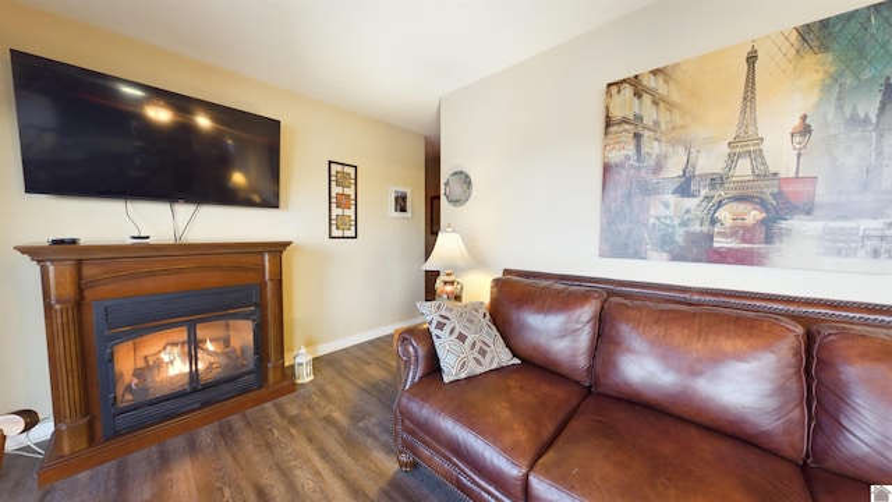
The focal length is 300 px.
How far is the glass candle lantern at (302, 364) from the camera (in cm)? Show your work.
Opposite edges: (302, 345), (303, 383)
True size ≈ 31.1 cm
Apparent size = √((303 − 302)² + (383 − 345)²) = 38 px
Depth = focal length × true size ÷ apparent size = 300 × 31.1 ÷ 38 = 245.5 cm
